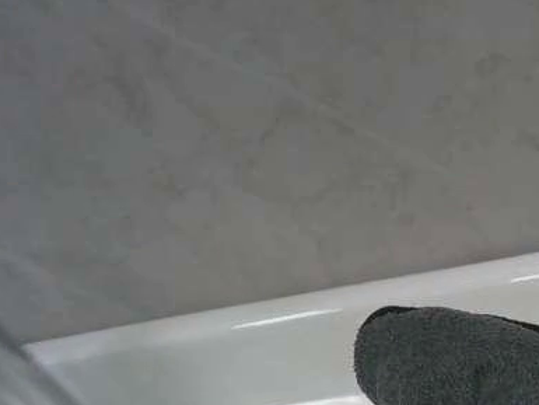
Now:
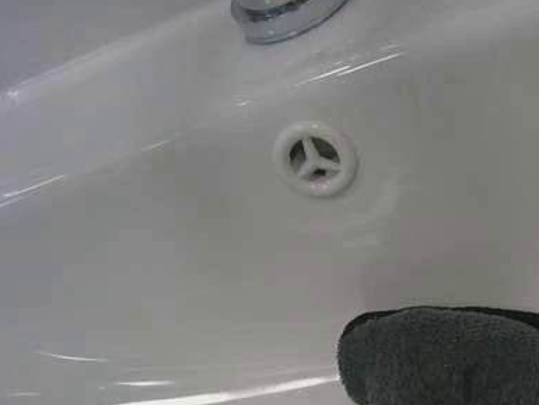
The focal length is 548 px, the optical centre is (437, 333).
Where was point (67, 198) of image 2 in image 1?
out of view
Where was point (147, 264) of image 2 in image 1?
out of view
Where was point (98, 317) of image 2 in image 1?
out of view
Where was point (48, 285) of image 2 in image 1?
out of view
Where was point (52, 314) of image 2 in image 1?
out of view
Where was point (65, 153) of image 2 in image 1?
out of view
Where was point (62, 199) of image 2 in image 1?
out of view
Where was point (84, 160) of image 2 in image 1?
out of view
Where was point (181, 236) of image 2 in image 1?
out of view
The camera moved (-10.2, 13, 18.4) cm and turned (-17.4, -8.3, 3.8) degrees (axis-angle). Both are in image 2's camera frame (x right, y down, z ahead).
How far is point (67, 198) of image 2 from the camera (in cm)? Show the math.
In image 1: out of view, so can't triangulate
Depth by eye: about 21.0 cm
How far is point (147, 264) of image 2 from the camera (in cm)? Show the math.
In image 1: out of view, so can't triangulate
Depth by eye: about 23.2 cm
